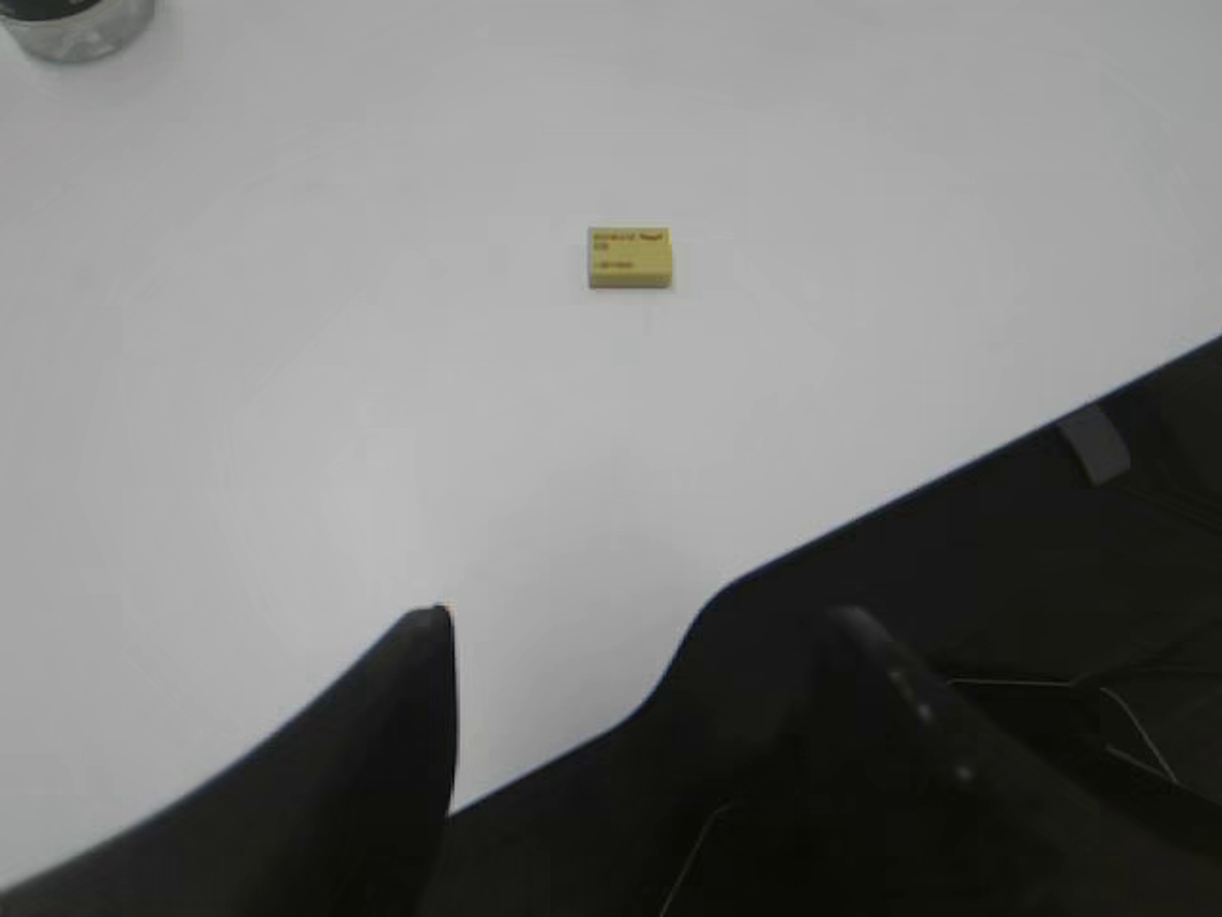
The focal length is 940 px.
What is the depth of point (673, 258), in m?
0.367
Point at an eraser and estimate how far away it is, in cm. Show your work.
Pixel: (631, 256)
Opposite edges: (589, 258), (673, 258)
Size in the image = 673 − 589 = 84 px
Physical size ≈ 3.2 cm
Depth = focal length × physical size ÷ size in the image = 940 × 3.2 ÷ 84 = 35.8 cm
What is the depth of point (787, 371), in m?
0.351
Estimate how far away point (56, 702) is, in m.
0.294
